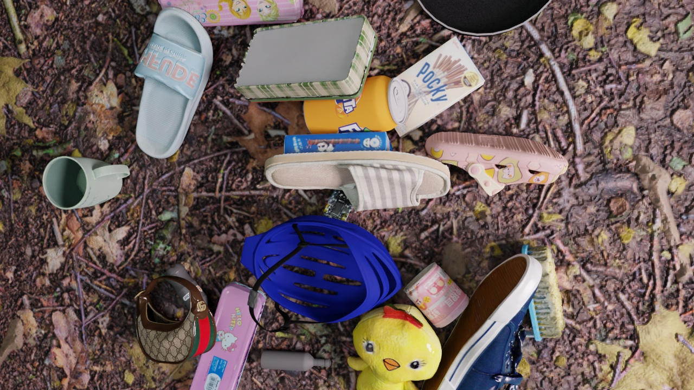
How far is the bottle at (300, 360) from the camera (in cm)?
81.5
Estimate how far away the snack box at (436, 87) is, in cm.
75.4
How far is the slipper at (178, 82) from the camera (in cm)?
79.9
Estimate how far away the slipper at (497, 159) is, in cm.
72.1
